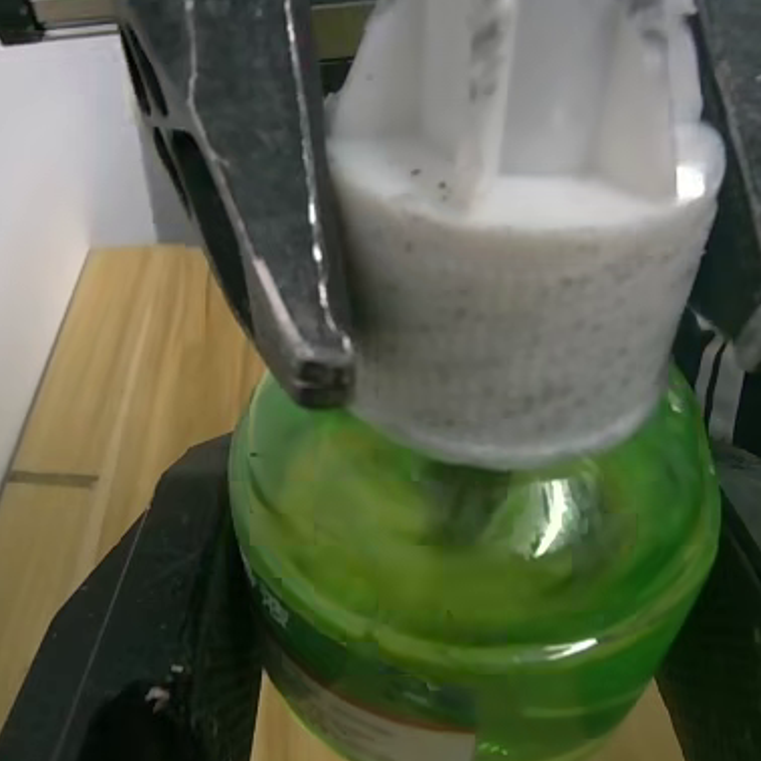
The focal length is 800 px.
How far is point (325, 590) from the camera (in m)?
0.061
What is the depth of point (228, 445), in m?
0.078
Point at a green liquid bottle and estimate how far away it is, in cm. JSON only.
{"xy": [470, 621], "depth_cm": 5.8}
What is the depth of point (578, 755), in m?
0.071
